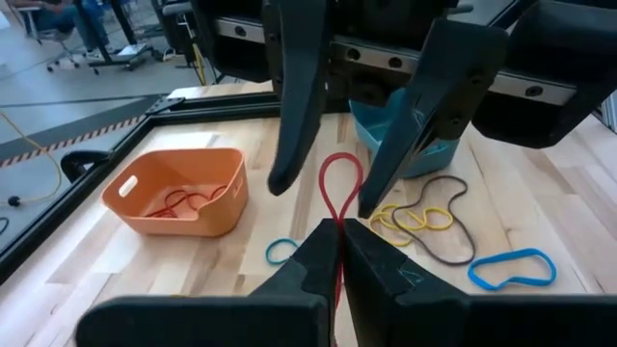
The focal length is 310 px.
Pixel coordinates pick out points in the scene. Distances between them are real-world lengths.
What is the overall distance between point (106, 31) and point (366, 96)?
213.95 inches

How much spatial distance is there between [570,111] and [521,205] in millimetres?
236

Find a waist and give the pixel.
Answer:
[339, 210]

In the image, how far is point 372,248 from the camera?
0.263 feet

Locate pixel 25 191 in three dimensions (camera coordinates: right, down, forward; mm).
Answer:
(-1955, 102, 2113)

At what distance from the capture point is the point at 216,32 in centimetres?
15.8

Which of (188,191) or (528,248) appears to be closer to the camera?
(528,248)

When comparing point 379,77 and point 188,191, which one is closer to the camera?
point 379,77

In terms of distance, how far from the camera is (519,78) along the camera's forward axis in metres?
0.13

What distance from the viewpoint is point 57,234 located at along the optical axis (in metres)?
0.40

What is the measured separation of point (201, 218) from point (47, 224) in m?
0.24

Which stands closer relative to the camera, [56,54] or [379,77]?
[379,77]

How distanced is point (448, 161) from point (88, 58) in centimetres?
535.6

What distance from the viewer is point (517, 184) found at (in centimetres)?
35.4

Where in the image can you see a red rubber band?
[339, 188]

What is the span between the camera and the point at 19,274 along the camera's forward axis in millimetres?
351

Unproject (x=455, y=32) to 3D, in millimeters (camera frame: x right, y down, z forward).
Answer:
(52, -52, 112)

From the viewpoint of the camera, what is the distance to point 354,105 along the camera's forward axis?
45.2cm

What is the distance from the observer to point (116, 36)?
436.7 centimetres
